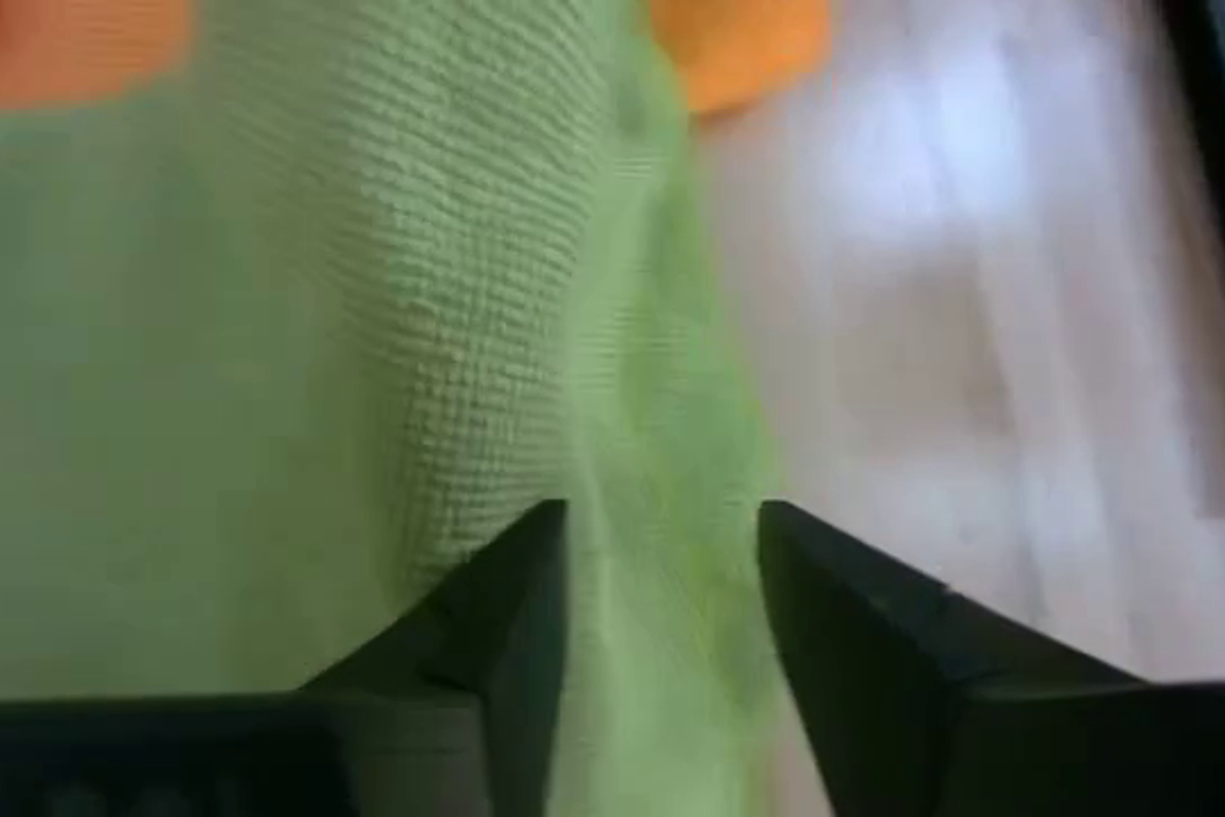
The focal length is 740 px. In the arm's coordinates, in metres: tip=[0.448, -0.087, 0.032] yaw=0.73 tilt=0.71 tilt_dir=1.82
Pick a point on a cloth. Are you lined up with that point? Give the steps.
Cloth: pixel (649, 489)
Going straight down, the gripper lands at: (609, 549)
Offset right in the picture ≈ 0.009 m
Offset up in the picture ≈ 0.012 m
Picture right, in the arm's axes = (cos(yaw), sin(yaw)) = (cos(0.73), sin(0.73)) = (0.745, 0.667)
Picture up, in the arm's axes = (-sin(yaw), cos(yaw)) = (-0.667, 0.745)
Move = offset right · picture right + offset up · picture up = 0.009 · (0.745, 0.667) + 0.012 · (-0.667, 0.745) = (-0.001, 0.015) m
New position = tip + move = (0.448, -0.087) + (-0.001, 0.015) = (0.447, -0.072) m
Distance to move = √((-0.001)² + 0.015²) = 0.015 m
Lined up (within 0.02 m)? 0.015 < 0.02, so yes
